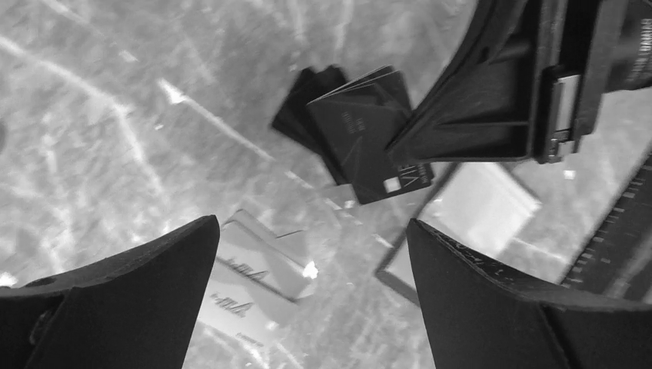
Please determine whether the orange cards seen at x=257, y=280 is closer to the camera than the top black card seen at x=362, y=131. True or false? False.
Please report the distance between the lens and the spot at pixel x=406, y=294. 312 mm.
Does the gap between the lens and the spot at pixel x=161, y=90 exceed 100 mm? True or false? True.
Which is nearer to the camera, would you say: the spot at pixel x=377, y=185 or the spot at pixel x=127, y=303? The spot at pixel x=127, y=303.
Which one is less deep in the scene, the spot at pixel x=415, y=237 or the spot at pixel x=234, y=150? The spot at pixel x=415, y=237.
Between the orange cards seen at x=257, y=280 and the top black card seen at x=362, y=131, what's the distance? 152 mm.
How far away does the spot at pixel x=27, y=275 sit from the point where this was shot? 236 mm.
